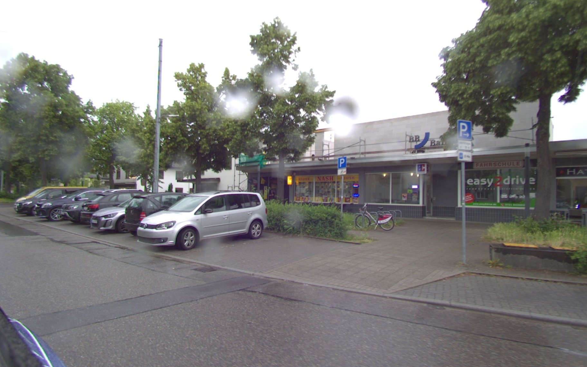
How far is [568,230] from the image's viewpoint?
10.3 metres

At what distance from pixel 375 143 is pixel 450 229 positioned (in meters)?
9.08

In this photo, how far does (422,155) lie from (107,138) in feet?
104

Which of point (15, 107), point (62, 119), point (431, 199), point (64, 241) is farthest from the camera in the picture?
point (62, 119)

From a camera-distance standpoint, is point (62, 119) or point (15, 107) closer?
point (15, 107)

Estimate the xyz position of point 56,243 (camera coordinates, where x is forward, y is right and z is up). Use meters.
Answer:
(10.21, -7.50, -1.86)

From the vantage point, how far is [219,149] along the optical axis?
84.6 feet

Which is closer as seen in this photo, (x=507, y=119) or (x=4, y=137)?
(x=507, y=119)

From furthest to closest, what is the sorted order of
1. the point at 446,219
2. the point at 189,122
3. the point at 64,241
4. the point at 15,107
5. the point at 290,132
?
the point at 15,107
the point at 189,122
the point at 446,219
the point at 290,132
the point at 64,241

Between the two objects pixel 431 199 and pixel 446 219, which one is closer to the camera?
pixel 446 219

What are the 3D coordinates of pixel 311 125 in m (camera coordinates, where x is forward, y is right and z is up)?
(16.90, 0.96, 2.97)

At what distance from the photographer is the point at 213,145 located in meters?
25.4

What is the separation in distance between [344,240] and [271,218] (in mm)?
3520

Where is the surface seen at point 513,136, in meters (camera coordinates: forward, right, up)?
(15.70, 10.75, 2.25)

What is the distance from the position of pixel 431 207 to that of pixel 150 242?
1750 centimetres

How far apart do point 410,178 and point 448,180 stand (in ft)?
12.3

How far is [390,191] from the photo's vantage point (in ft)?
69.4

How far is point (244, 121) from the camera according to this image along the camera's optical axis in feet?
56.3

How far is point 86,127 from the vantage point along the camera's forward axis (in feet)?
114

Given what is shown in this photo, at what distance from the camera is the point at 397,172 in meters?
21.0

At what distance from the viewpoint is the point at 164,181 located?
56.9 meters

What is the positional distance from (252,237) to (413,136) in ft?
40.1

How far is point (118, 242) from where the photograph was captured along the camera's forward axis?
10491 mm
